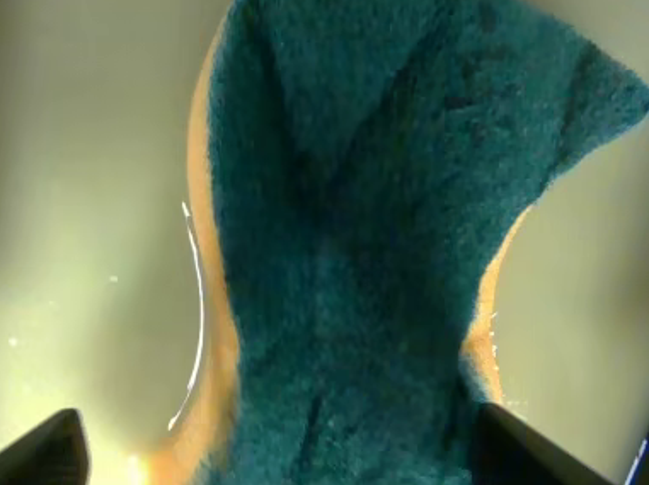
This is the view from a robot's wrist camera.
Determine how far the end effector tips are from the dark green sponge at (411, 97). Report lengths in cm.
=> 6.0
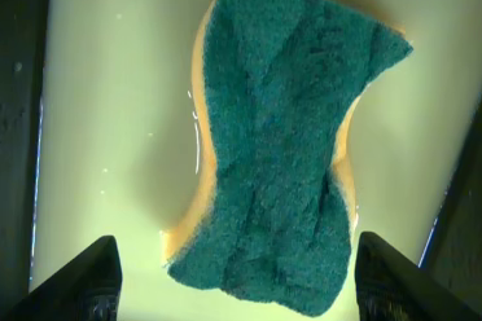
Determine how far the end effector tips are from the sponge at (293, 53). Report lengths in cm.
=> 6.6
